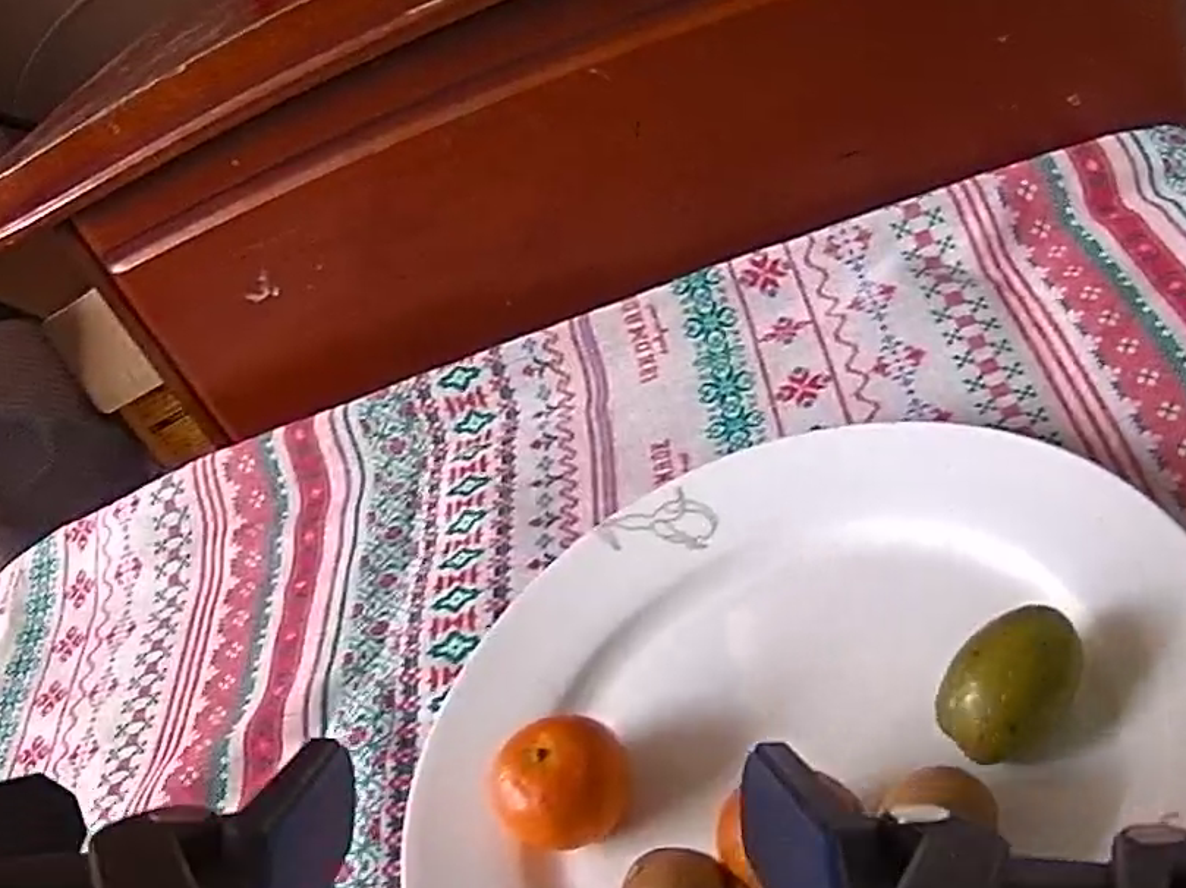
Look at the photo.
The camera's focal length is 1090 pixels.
(1) please estimate depth for the white plate located at column 852, row 579
(in mm)
Solution: Estimated at 275 mm.
(2) Find a tangerine. Give the pixel, then the depth in mm.
Solution: column 562, row 780, 243 mm
(3) what depth is the green fruit at
(in mm)
Solution: The green fruit sits about 210 mm away.
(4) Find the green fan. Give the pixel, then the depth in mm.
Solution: I can't spot any green fan.
